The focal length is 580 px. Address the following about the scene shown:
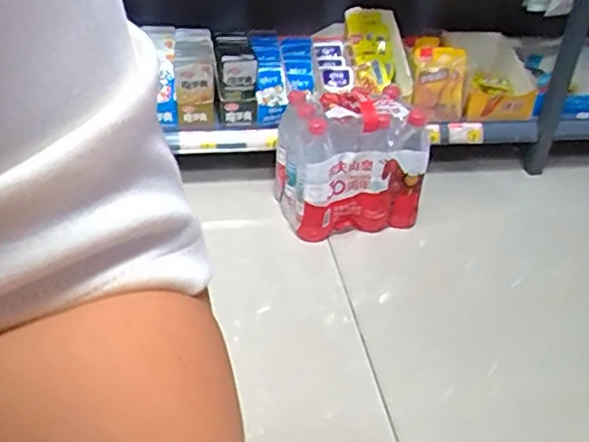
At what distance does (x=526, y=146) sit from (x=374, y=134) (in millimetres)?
680

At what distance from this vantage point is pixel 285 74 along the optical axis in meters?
1.313

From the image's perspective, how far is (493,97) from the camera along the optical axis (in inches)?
60.79

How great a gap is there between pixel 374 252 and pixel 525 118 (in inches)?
25.97

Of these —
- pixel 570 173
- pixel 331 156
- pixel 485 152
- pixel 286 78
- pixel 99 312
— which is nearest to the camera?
pixel 99 312

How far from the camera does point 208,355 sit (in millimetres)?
162

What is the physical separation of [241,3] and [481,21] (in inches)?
35.27

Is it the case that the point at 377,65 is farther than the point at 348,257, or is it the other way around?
the point at 377,65

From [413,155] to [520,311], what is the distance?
0.817 m

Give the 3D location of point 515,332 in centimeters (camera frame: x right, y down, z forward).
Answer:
(66.8, 33.6, 176.9)

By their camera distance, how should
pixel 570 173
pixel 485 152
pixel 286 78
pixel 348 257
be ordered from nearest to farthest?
pixel 348 257 → pixel 286 78 → pixel 485 152 → pixel 570 173

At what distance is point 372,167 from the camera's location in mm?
1093

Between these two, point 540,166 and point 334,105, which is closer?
point 334,105

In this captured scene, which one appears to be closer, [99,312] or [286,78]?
[99,312]

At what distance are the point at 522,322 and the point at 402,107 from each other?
903mm

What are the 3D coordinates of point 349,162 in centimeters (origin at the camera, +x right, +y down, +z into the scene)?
(10.1, -10.8, 107.3)

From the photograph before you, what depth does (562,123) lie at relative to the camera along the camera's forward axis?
150.4 centimetres

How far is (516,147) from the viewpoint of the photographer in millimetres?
1569

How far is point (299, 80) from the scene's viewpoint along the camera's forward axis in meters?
1.334

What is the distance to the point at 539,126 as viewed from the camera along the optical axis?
1499 millimetres

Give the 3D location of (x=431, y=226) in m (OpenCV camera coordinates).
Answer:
(0.360, 0.014, 1.532)

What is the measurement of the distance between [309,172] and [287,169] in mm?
102

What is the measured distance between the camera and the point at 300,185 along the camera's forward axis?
3.490ft
